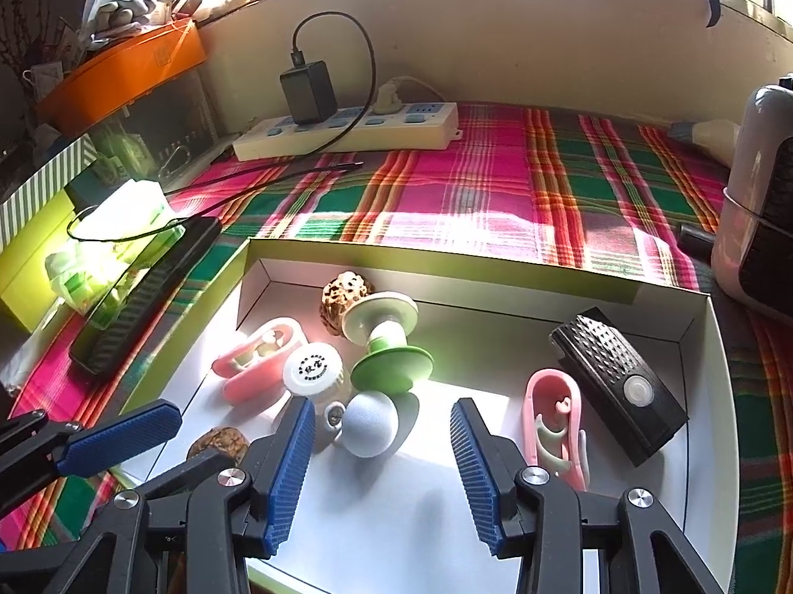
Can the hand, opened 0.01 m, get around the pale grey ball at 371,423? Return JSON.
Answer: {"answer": false}
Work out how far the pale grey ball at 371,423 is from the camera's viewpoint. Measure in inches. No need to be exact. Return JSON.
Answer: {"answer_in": 5}
